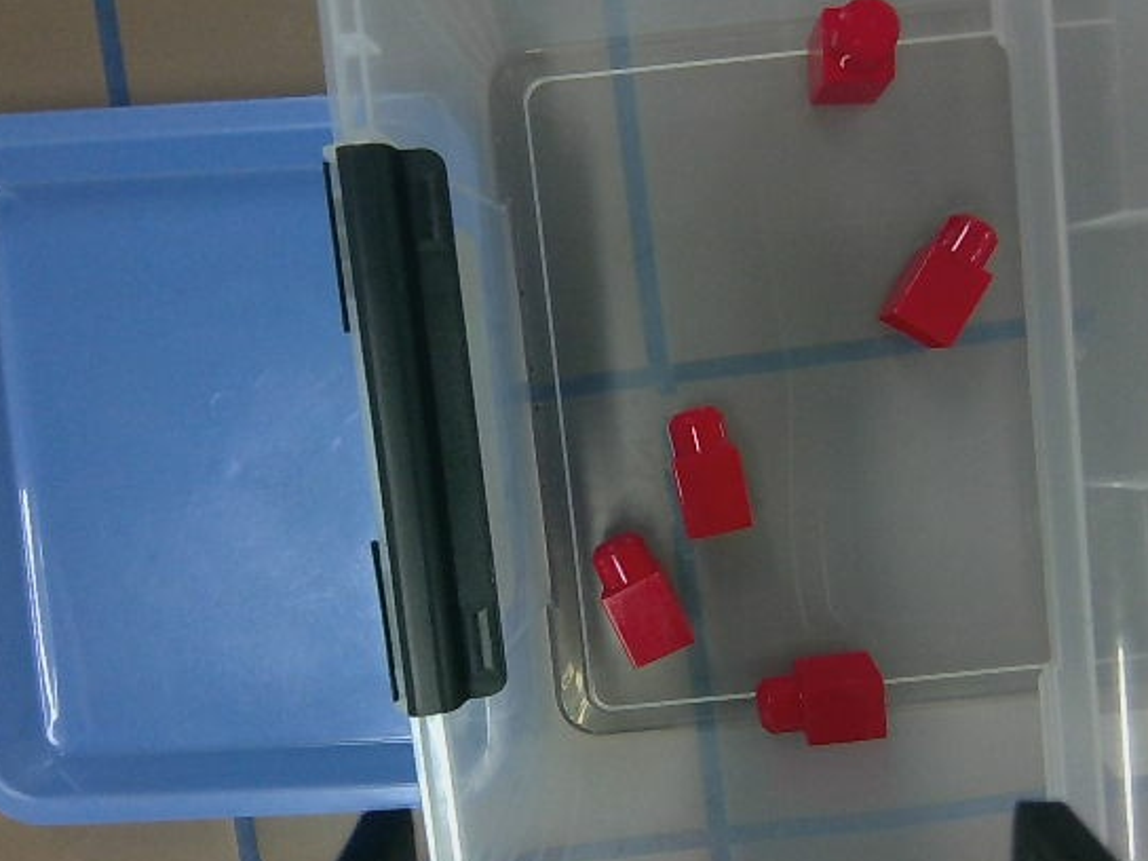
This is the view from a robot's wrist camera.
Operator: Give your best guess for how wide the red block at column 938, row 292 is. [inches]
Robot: Close to 1.3in.
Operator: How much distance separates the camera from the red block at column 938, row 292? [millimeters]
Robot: That's 428mm.
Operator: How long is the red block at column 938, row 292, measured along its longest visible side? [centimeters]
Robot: Approximately 5.9cm.
